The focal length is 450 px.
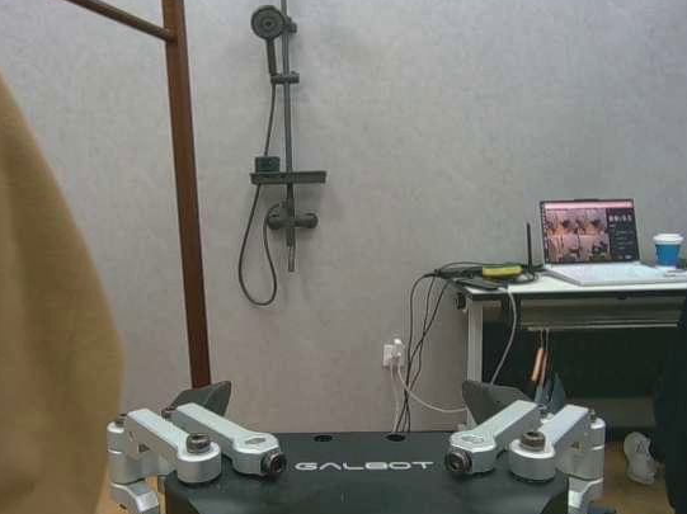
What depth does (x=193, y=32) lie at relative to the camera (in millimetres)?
1515

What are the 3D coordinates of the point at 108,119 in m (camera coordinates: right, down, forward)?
(-0.837, -0.490, 1.530)

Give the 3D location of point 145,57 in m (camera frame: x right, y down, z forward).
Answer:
(-0.694, -0.699, 1.516)

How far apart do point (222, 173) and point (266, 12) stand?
0.532 m

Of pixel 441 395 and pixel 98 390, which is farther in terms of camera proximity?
pixel 441 395

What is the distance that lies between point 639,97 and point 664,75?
105 mm

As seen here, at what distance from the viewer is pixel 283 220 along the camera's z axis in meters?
1.541

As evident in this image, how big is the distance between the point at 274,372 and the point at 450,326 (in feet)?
2.192

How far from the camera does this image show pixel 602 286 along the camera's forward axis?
1.286m

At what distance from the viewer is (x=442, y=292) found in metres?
1.623

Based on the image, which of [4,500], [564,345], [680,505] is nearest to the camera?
[4,500]

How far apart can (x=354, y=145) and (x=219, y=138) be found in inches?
18.88

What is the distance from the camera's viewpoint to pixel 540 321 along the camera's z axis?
4.206 feet

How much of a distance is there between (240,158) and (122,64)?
1.732 ft

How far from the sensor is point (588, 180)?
1.630 m

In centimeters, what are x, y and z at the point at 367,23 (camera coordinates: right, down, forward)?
(7.9, -79.7, 154.2)

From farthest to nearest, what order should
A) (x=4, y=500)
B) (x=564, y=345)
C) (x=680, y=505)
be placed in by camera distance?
1. (x=564, y=345)
2. (x=680, y=505)
3. (x=4, y=500)

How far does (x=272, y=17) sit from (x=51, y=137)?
898 millimetres

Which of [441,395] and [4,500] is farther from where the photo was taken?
[441,395]

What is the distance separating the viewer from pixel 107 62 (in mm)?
1512

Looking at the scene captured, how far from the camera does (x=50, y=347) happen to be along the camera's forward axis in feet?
1.428

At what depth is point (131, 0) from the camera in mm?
1497

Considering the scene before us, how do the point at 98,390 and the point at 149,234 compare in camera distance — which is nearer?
the point at 98,390
